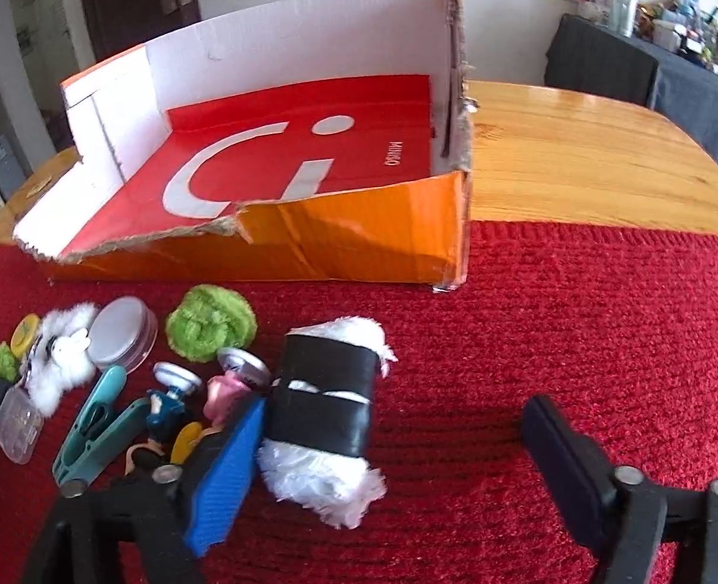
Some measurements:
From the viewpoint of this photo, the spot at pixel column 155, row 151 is 30.0 cm away.
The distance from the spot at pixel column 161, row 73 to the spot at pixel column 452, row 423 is 37.4 cm.
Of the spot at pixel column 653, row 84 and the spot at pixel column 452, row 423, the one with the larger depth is the spot at pixel column 653, row 84.
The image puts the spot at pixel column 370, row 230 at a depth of 12.1 cm.
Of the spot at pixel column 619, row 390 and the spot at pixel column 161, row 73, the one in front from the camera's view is the spot at pixel column 619, row 390.
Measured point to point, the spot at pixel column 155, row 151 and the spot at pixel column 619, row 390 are 39.4 cm apart.
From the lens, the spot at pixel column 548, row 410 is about 8.9 cm away.
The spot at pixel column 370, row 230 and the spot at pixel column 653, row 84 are 73.5 cm apart.
